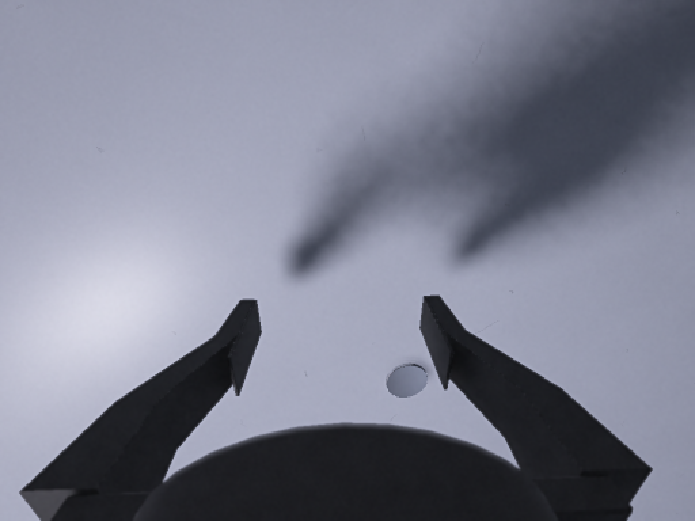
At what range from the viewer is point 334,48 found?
10.2 cm

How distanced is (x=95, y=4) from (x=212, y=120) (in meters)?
0.043

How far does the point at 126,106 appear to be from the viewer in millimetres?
103

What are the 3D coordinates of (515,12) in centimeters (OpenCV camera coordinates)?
(5.7, -8.4, 10.3)

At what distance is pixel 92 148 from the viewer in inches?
4.22

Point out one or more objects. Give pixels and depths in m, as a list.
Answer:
- coin (406,380): 0.164 m

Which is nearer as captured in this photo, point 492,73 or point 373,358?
point 492,73

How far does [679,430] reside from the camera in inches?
8.25

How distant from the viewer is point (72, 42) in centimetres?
9.5

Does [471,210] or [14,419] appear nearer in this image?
[471,210]

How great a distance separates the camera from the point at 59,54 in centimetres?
9.6

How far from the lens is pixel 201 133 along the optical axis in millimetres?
109

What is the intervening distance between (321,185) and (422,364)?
0.108 meters

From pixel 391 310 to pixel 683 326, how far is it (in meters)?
0.168

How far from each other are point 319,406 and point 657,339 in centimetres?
19.4

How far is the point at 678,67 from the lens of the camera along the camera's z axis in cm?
11.4

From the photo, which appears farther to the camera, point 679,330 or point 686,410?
point 686,410

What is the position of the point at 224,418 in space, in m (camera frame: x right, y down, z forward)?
(-0.067, 0.086, 0.165)
